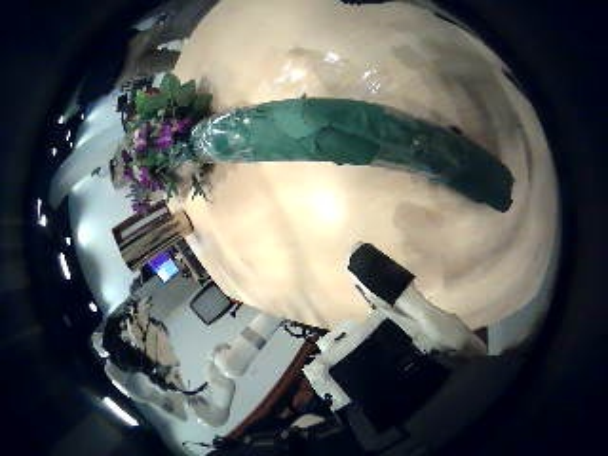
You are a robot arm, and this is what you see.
The spot at pixel (398, 249) closer than 63 mm to the lens? Answer yes or no.
=> No.
Please report the distance between the lens and the spot at pixel (272, 147). I need it in mm. A rough figure will do.
=> 82 mm.
What distance separates the spot at pixel (361, 198) from the camera (mm)? A rough figure will do.
=> 128 mm.
Does the spot at pixel (261, 323) lie farther from the camera than the spot at pixel (265, 246)? Answer yes or no.
=> Yes.
i need the depth for the spot at pixel (329, 179)
I need it in mm. A rough figure will do.
=> 135 mm.
How far off is the spot at pixel (175, 168) from whoever took this picture (mm)? A rough figure will do.
=> 137 mm.
